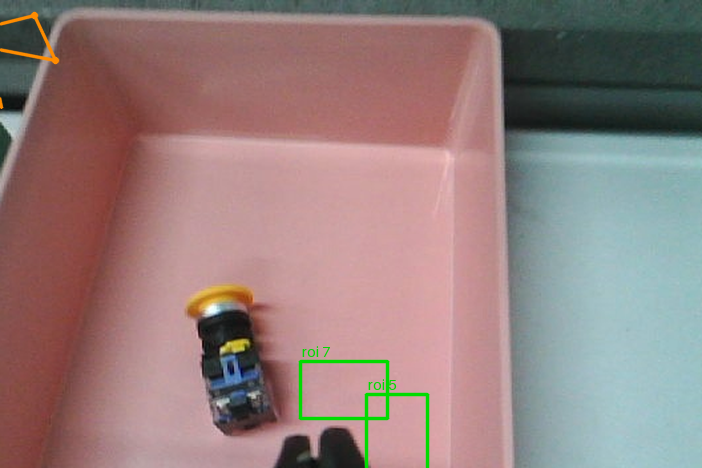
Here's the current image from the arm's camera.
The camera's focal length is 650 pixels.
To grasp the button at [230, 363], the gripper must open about 1.2in.
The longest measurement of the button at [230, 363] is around 3.1in.
